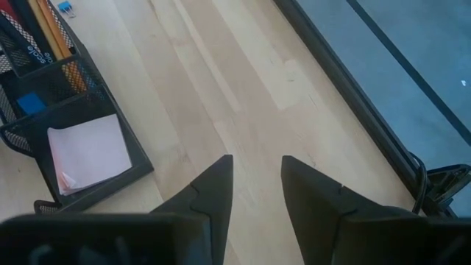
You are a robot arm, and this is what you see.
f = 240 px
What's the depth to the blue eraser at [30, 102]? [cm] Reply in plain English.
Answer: The depth of the blue eraser at [30, 102] is 26.8 cm.
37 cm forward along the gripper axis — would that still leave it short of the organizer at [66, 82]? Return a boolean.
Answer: False
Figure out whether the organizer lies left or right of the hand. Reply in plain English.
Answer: Horizontally, the organizer is offset from the gripper to the left.
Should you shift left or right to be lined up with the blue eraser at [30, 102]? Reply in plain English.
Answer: Relative to the end effector, the blue eraser at [30, 102] falls on the left.
